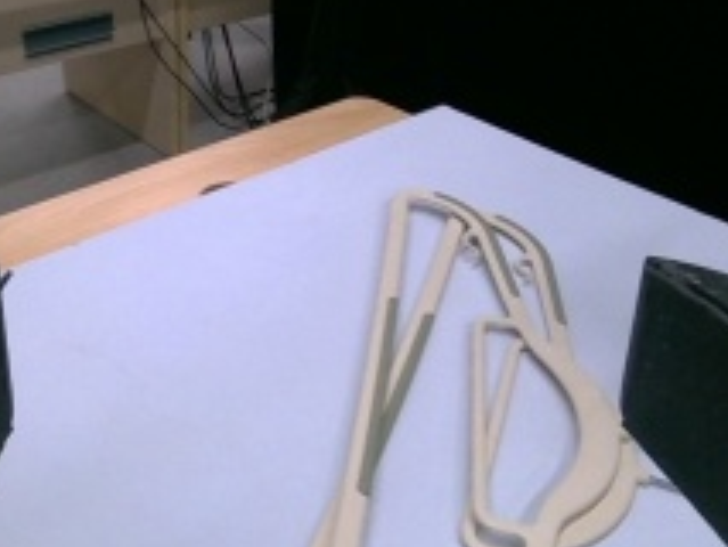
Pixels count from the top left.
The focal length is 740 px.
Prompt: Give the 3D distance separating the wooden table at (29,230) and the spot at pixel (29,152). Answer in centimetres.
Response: 143.0 cm

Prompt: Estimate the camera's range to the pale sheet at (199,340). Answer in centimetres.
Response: 41.7 cm

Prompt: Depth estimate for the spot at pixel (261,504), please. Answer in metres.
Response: 0.335 m

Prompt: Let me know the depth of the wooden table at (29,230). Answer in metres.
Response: 0.517 m

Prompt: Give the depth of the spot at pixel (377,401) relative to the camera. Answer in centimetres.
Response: 39.2 cm

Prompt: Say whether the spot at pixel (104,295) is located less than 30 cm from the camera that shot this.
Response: No

